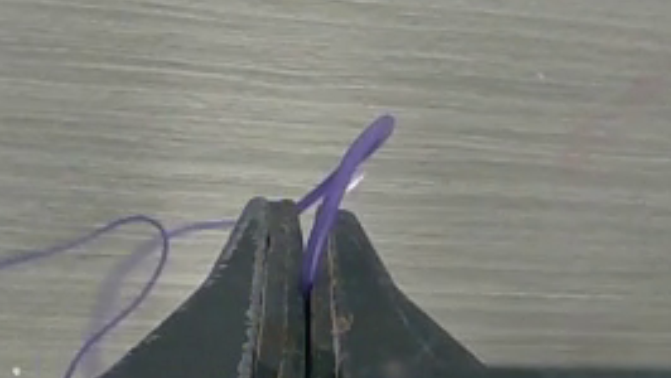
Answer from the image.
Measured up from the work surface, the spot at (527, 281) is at 0 centimeters.
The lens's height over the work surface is 44 centimeters.
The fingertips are 29 centimeters off the work surface.
